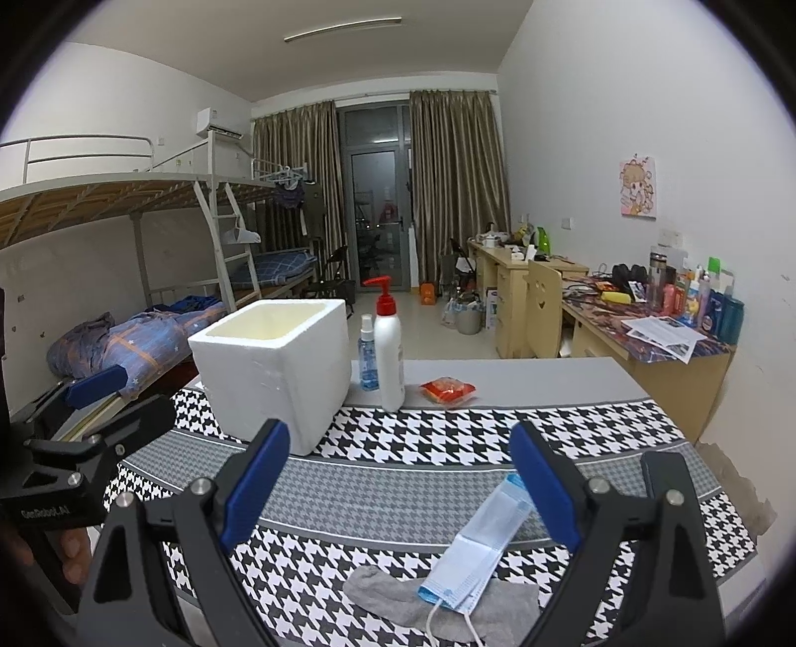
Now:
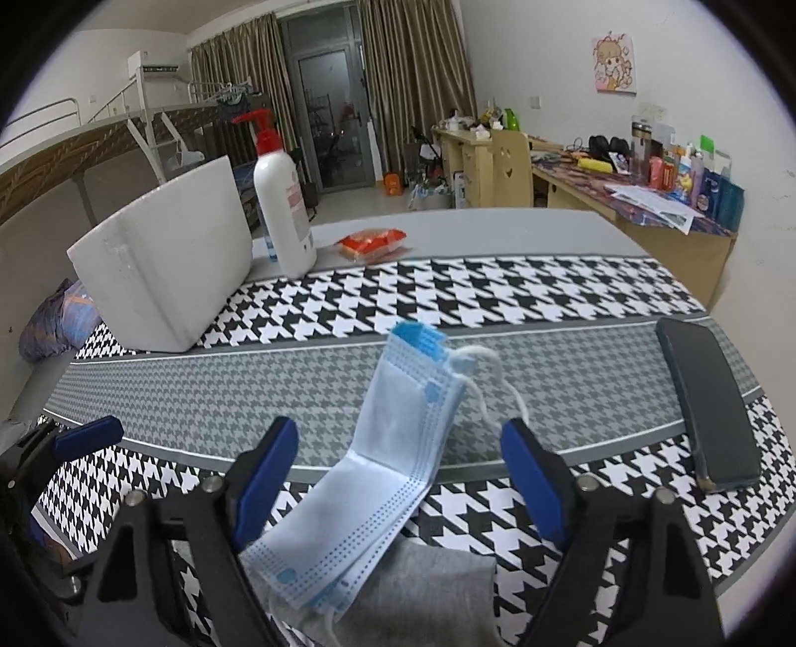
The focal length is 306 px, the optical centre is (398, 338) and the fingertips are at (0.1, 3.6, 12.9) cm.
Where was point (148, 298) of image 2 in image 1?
[286, 414]
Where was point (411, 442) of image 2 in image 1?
[503, 529]
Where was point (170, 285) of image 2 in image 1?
[304, 406]
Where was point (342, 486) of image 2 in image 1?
[459, 553]
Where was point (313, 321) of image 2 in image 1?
[414, 450]
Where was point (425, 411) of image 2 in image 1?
[516, 513]
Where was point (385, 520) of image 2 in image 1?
[484, 569]
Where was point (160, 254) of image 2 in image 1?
[301, 382]
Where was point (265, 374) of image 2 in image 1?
[386, 485]
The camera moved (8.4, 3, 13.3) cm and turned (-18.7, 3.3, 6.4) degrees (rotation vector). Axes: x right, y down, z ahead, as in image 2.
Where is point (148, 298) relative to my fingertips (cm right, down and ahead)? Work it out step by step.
Match in image 1: (286, 414)
Lens distortion: too large to triangulate
Depth ≈ 20.7 cm
Right of the camera ≈ -22.9 cm
Down from the camera ≈ -3.7 cm
Offset = (right, down, depth) - fingertips = (-22.9, -3.7, 20.7) - (0.1, 3.6, 12.9) = (-23.0, -7.3, 7.8) cm
Would the fingertips close on that exact spot? no
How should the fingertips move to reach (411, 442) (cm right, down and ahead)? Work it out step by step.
Match in image 1: (503, 529)
Lens distortion: too large to triangulate
Depth ≈ 12.8 cm
Right of the camera ≈ 0.6 cm
Down from the camera ≈ 4.5 cm
Offset = (right, down, depth) - fingertips = (0.6, 4.5, 12.8) - (0.1, 3.6, 12.9) = (0.5, 0.9, -0.1) cm
Would the fingertips close on that exact spot? yes
